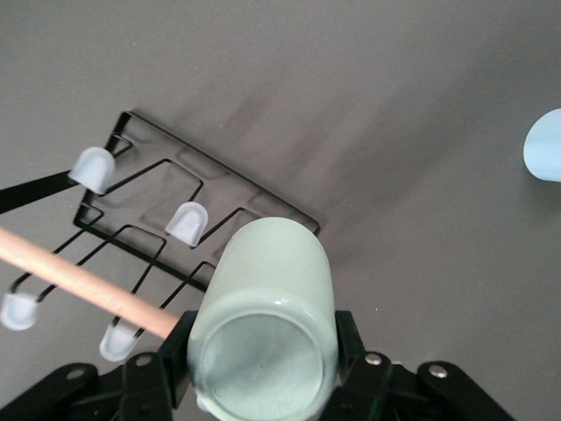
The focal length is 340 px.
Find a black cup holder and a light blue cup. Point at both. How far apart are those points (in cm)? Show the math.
Black cup holder: at (215, 180), depth ≈ 34.8 cm
Light blue cup: at (545, 145), depth ≈ 33.2 cm
Offset across the image ≈ 33.0 cm
Depth offset = 34.8 − 33.2 = 1.6 cm
Total distance = √(offset across the image² + depth offset²) = √(33.0² + 1.6²) = 33.0 cm
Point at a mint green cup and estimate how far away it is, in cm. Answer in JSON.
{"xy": [264, 317], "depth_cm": 12.0}
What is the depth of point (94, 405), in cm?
10.2
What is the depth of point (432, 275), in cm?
39.0
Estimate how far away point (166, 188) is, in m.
0.347
